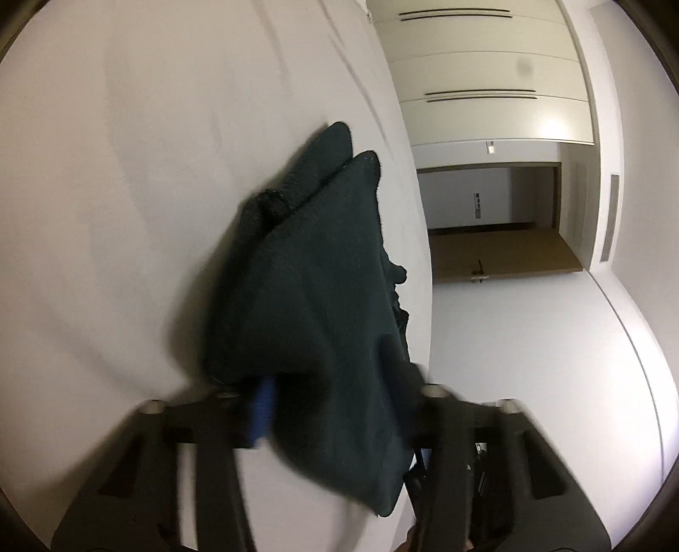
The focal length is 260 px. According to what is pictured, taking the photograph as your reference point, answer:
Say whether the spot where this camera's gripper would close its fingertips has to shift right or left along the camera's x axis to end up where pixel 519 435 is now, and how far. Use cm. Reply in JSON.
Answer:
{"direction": "right", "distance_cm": 5.8}

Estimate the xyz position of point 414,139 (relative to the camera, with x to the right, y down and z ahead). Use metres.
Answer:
(0.695, -1.170, 1.927)

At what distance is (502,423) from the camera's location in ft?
0.201

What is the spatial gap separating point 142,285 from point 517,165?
3129 millimetres

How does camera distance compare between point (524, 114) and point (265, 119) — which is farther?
point (524, 114)

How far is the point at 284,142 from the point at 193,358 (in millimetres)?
133

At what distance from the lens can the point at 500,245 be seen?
263.1cm

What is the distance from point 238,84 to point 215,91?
2.1 cm

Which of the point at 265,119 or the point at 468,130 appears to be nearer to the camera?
the point at 265,119

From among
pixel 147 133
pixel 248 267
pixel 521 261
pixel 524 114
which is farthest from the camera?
pixel 521 261

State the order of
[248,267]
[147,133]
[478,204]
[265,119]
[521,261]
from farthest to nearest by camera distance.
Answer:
[478,204] → [521,261] → [265,119] → [248,267] → [147,133]

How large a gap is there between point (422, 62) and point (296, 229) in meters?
2.331

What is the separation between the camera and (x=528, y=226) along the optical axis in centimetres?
291.7

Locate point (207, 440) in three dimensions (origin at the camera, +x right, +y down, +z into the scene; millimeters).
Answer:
(-34, 44, 56)

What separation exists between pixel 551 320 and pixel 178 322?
253.8cm

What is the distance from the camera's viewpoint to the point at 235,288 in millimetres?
99

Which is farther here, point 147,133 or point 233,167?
point 233,167

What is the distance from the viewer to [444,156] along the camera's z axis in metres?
2.148

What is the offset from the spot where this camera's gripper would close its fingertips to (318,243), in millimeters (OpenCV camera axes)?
(-7, -53, 8)

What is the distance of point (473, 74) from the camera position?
4.630 feet

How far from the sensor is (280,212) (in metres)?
0.123

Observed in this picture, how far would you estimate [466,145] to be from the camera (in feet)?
6.121

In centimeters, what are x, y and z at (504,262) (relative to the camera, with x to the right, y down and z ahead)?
(184.4, -17.0, 238.5)

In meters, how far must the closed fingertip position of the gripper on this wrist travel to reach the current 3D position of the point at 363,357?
0.063

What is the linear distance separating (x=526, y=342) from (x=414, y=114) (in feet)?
6.791

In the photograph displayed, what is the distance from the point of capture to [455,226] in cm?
333.5

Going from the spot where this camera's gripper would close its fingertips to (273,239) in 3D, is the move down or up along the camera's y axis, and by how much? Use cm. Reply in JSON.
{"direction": "up", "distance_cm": 5.1}
